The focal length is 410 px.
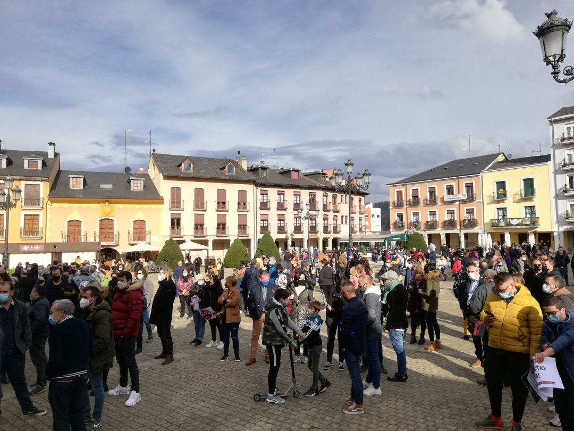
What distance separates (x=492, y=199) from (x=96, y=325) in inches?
1858

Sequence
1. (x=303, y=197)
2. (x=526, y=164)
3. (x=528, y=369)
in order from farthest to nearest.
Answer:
(x=303, y=197) > (x=526, y=164) > (x=528, y=369)

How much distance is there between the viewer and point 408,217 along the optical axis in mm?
52312

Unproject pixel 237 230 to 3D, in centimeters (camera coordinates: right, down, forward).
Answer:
(-544, 167, 4588)

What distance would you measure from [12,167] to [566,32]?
41.6 meters

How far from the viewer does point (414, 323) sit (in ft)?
31.9

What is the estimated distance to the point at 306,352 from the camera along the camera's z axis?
812 centimetres

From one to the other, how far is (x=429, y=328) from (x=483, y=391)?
8.45 ft

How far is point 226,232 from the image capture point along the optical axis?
45250 mm

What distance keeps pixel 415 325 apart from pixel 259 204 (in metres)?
38.8

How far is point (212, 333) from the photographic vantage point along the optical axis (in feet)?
32.2

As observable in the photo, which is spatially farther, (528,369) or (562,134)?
(562,134)

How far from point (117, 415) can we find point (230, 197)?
132ft

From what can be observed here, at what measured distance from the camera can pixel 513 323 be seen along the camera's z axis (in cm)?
481

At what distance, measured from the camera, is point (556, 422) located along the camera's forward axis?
5.20 meters

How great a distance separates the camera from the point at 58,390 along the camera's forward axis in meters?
4.50

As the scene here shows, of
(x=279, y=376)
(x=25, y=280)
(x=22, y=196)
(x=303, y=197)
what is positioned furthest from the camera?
(x=303, y=197)

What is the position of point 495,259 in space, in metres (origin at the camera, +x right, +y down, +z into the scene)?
(5.66, 1.20, 11.26)

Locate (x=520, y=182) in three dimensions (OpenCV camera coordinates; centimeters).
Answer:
(2442, -347, 4338)

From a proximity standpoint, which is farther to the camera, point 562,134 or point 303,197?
point 303,197

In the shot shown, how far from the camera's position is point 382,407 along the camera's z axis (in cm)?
598

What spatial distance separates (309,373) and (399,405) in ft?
6.54

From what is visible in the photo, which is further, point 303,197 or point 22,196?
point 303,197
